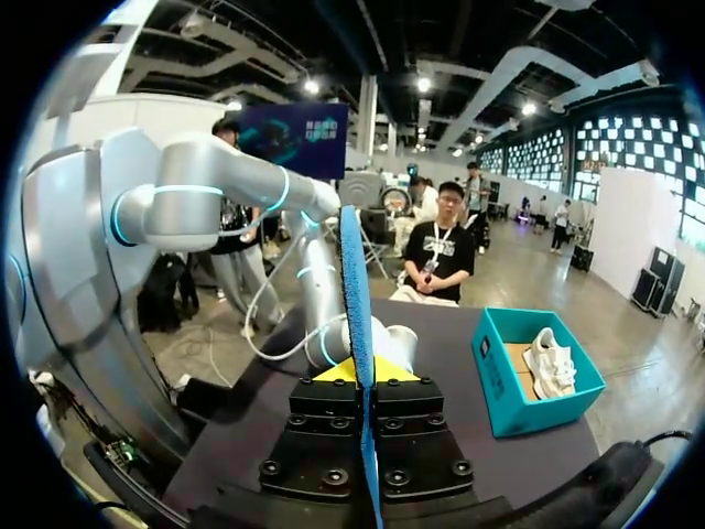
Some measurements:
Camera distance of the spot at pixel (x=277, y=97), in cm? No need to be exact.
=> 499
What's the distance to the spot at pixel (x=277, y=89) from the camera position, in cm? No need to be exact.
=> 491
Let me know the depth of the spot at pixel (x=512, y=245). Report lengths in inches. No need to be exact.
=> 191
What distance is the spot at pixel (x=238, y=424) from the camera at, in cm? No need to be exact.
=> 37
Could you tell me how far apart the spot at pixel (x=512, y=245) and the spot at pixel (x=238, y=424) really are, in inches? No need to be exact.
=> 234
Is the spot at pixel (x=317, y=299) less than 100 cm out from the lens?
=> yes
